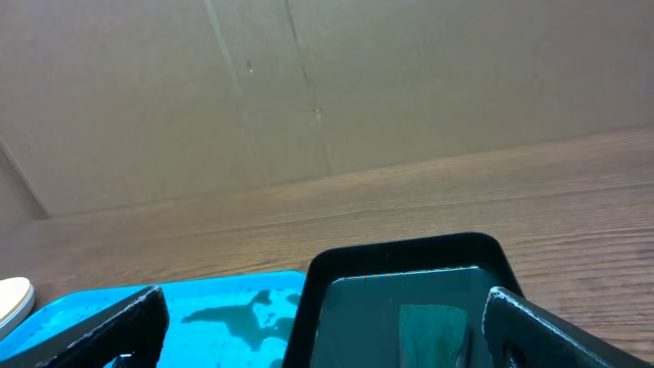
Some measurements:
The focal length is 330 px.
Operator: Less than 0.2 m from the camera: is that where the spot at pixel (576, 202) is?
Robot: No
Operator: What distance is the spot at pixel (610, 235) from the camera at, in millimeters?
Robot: It's about 337 mm away.
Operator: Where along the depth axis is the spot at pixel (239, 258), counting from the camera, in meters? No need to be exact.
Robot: The camera is 0.48 m from the spot at pixel (239, 258).
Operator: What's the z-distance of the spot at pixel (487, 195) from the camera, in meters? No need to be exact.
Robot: I'd estimate 0.46 m.
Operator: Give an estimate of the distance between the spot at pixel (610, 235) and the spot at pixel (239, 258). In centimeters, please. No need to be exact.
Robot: I'd say 44 cm.
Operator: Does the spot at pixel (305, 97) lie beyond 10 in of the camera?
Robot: Yes
